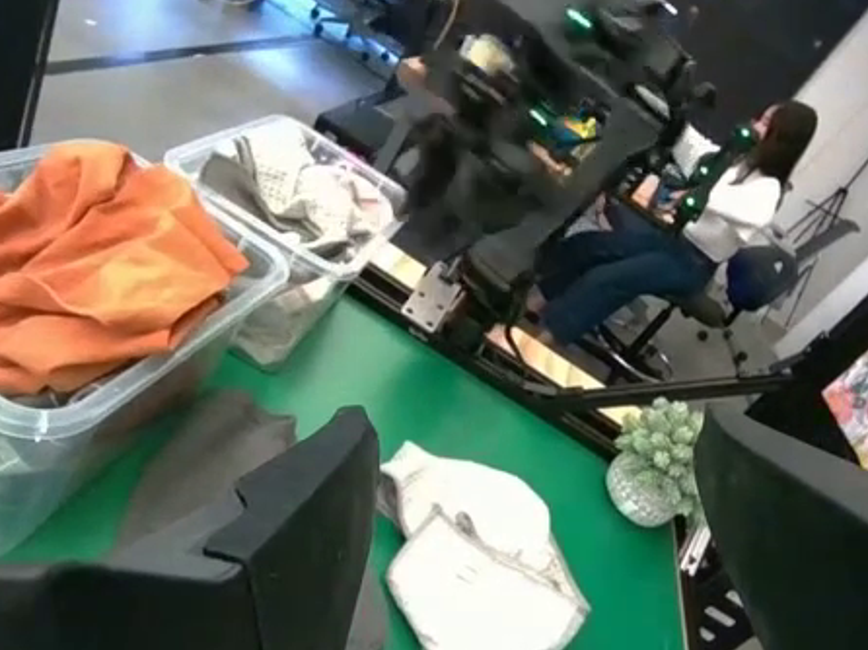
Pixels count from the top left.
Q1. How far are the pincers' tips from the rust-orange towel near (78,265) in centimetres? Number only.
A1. 38.8

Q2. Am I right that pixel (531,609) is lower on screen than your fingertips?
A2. yes

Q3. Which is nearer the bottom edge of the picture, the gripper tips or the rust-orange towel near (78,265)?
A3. the gripper tips

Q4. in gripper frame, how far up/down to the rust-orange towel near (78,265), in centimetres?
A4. down: 4.1

